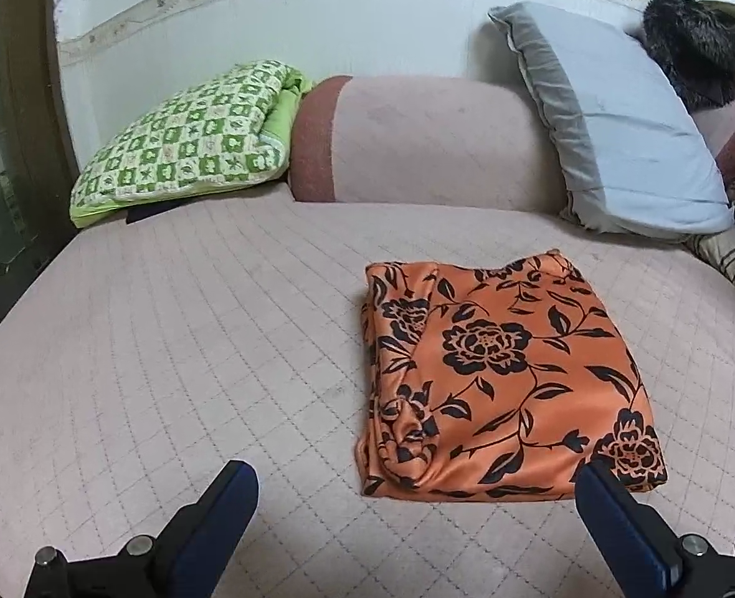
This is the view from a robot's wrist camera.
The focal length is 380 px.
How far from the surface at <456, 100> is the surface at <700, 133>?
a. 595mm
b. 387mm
a. 595mm
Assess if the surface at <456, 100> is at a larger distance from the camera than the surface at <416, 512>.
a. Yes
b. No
a. Yes
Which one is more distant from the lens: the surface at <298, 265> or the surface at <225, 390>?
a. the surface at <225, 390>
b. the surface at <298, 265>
b. the surface at <298, 265>
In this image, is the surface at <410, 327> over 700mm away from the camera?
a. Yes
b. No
b. No
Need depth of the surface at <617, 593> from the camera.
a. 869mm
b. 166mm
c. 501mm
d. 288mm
b. 166mm
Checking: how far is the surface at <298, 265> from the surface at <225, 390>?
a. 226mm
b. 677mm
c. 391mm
a. 226mm
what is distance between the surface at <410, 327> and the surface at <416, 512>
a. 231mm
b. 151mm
b. 151mm
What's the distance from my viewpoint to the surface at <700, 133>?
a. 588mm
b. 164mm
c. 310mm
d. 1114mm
a. 588mm
